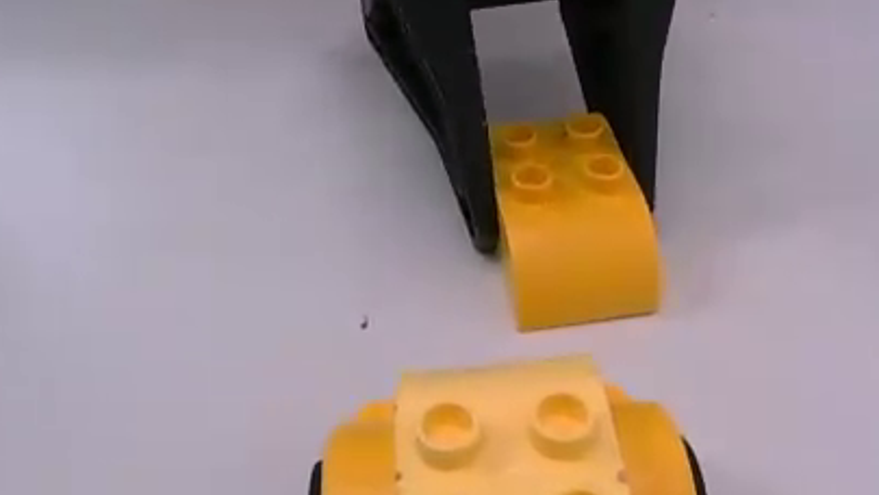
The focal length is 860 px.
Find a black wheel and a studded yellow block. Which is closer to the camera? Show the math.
Black wheel: at (315, 476), depth ≈ 13.2 cm
Studded yellow block: at (580, 255), depth ≈ 18.3 cm
Comparison: 13.2 < 18.3
Answer: black wheel
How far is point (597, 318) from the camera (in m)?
0.189
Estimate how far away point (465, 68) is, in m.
0.184
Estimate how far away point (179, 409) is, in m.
0.176
